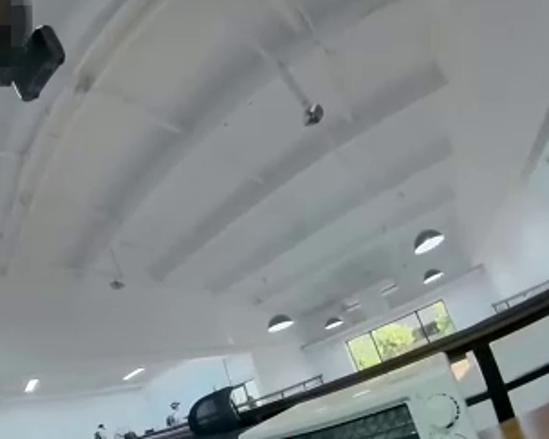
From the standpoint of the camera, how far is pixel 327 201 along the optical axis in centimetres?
432.9

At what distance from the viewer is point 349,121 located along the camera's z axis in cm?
339.4

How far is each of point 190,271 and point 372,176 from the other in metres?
3.393

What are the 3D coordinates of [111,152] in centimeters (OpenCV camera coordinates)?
(-167.8, -76.7, 277.7)

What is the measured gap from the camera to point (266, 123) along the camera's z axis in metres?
3.138

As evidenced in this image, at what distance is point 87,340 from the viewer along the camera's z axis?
3571 millimetres

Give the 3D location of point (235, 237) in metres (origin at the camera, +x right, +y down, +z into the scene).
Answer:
(-0.617, 0.273, 4.393)

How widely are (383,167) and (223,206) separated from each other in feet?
7.877

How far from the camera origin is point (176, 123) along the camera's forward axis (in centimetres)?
283.4

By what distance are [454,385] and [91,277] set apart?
4.912m

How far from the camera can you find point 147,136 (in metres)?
2.817

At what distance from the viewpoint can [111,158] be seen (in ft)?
9.257

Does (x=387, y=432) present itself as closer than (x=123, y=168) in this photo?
Yes

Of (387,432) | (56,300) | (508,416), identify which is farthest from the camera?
(56,300)

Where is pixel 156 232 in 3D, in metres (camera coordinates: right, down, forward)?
(-1.663, 0.120, 3.814)

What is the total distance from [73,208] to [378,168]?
406.9 centimetres

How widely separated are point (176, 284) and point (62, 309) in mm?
1956

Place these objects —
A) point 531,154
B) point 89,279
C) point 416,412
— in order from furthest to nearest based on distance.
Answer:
point 89,279 → point 531,154 → point 416,412

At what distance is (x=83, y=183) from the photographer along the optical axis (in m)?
2.882

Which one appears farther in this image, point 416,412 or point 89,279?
point 89,279

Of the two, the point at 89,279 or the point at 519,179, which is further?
the point at 89,279

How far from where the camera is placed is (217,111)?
2836mm

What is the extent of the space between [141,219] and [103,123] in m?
1.386
